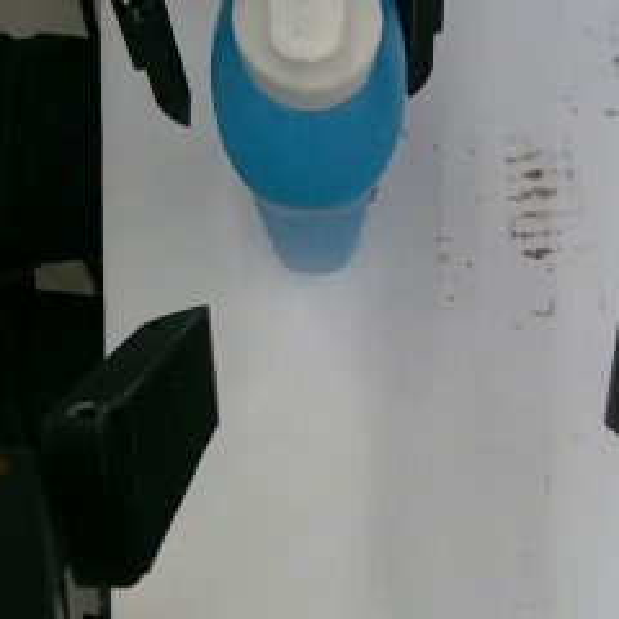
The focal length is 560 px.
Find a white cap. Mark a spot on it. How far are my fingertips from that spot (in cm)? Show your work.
Where the fingertips would meet: at (404, 341), depth ≈ 11.2 cm
White cap: at (305, 39), depth ≈ 12.0 cm
Forward = object depth − fingertip depth = 12.0 − 11.2 = 0.8 cm
Right of the fingertips ≈ -2.0 cm
Down from the fingertips ≈ -6.4 cm
Total distance = √(forward² + right² + down²) = √(0.8² + (-2.0)² + (-6.4)²) = 6.8 cm
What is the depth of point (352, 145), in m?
0.15
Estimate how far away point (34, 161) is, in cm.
40.3
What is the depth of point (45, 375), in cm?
40.7
